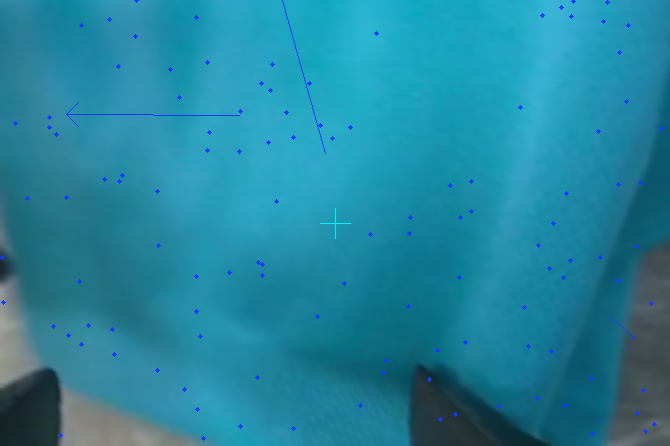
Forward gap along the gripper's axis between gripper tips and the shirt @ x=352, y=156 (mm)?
44

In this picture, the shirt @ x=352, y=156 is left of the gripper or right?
right

